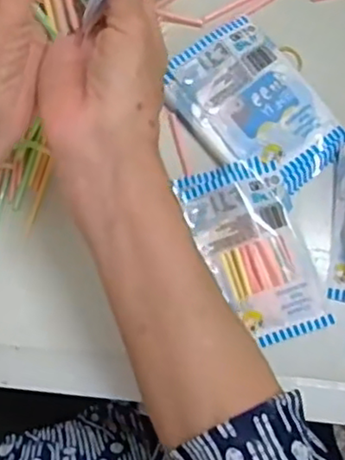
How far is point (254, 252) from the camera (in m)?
0.386
